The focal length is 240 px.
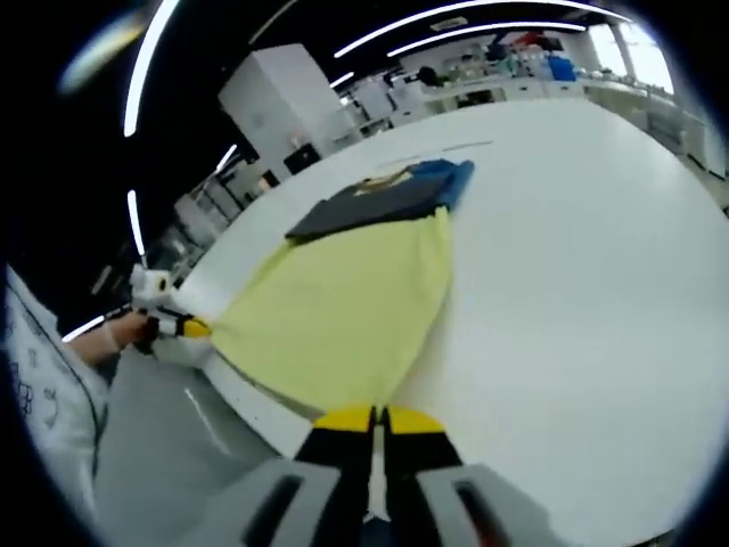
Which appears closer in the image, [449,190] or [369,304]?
[369,304]

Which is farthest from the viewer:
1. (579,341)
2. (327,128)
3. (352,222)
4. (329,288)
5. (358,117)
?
(327,128)

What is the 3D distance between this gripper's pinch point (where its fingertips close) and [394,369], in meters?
0.026

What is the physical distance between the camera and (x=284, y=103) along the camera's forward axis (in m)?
2.052

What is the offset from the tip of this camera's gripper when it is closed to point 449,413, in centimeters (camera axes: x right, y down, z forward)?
(3.5, 2.0, 0.4)

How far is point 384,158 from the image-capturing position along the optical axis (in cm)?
58.7

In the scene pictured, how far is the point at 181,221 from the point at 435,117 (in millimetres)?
6078

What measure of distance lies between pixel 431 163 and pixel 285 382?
407 millimetres

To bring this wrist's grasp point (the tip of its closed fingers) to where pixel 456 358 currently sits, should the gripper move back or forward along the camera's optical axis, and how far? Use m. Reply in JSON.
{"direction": "forward", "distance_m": 0.026}

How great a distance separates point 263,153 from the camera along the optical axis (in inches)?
106.38

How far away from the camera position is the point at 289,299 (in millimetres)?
288

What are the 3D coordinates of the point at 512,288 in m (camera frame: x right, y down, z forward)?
(0.103, -0.003, 0.161)

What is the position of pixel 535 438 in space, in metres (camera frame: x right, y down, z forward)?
(0.090, 0.082, 0.094)

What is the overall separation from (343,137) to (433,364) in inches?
118.25

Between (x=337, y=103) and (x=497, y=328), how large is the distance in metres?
3.726

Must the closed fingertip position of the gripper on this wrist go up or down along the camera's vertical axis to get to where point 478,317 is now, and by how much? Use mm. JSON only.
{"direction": "up", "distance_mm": 37}

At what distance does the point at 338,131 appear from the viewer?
241.7cm

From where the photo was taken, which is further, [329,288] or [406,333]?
[329,288]

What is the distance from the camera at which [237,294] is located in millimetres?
416

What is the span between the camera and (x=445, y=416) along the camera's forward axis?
0.132 meters

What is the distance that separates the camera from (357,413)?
0.099 meters

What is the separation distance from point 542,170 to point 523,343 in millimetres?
273

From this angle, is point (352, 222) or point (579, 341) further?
point (352, 222)

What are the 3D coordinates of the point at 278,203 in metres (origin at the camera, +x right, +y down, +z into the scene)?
(-0.407, -0.374, 0.897)

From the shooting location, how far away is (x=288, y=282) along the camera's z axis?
0.329 metres

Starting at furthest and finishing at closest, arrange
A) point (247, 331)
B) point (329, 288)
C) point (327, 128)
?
point (327, 128), point (247, 331), point (329, 288)

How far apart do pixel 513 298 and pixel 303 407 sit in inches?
7.30
